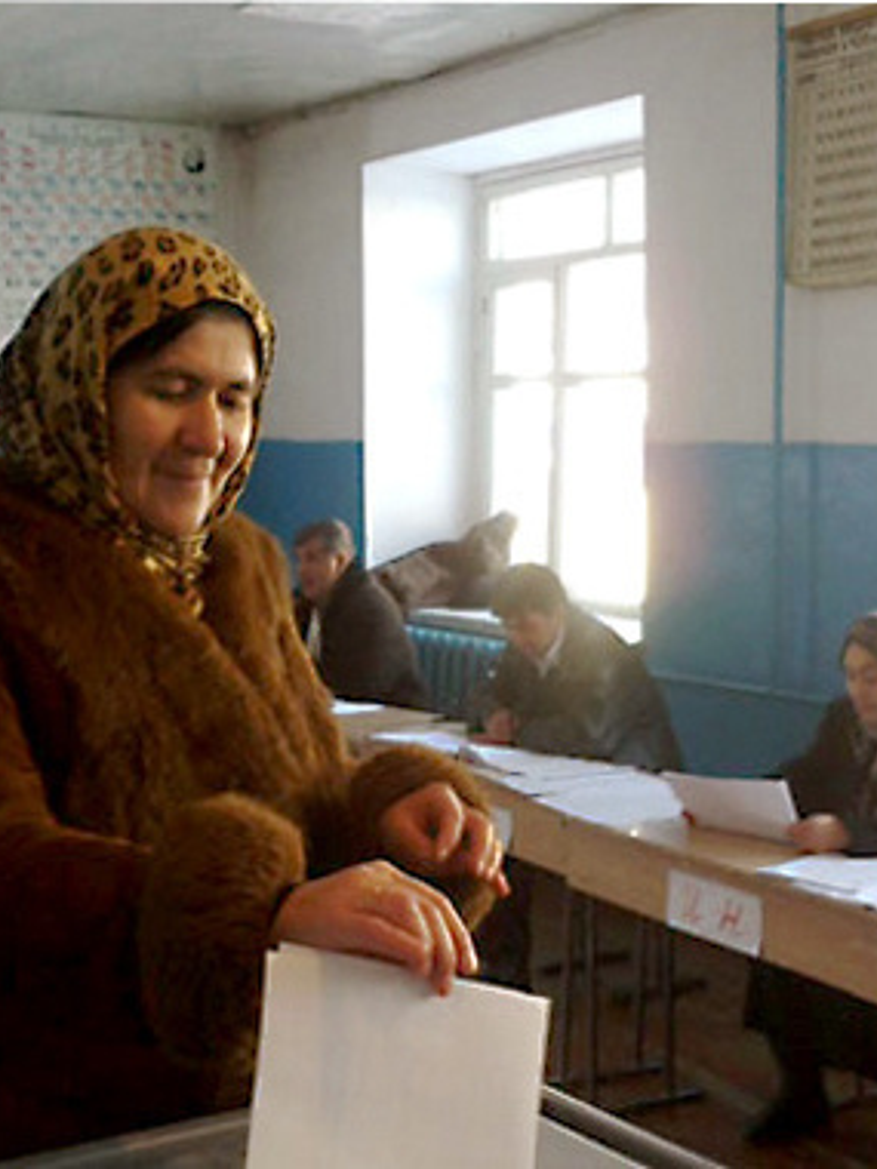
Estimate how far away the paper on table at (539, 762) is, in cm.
384.0
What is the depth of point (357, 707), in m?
4.801
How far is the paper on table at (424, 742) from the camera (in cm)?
422.9
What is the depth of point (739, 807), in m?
3.107
